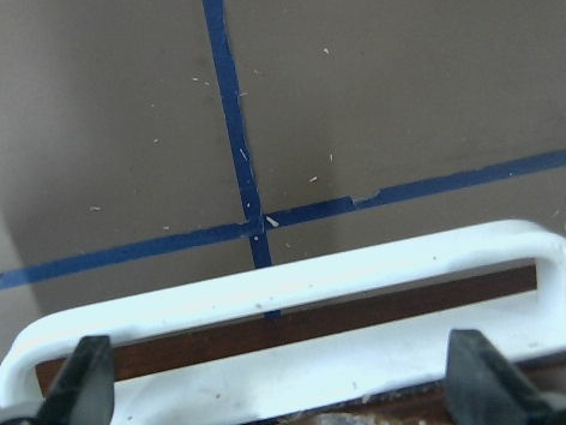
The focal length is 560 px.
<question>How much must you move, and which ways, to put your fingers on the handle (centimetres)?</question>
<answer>left by 4.1 cm, up by 0.5 cm and forward by 0.3 cm</answer>
